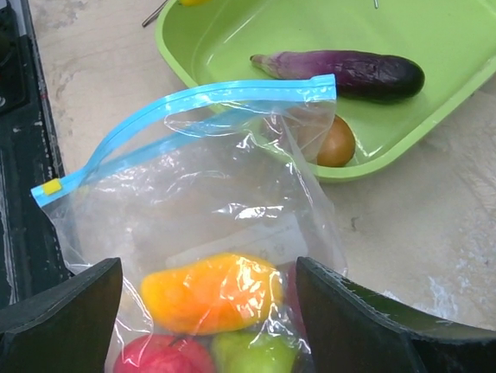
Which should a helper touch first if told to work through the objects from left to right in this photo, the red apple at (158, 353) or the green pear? the red apple
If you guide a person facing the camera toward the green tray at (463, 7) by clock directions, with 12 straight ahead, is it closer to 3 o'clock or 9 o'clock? 9 o'clock
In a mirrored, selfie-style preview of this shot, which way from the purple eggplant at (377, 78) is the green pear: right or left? right
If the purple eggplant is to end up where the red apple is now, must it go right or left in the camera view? left
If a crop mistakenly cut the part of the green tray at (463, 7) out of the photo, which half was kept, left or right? left
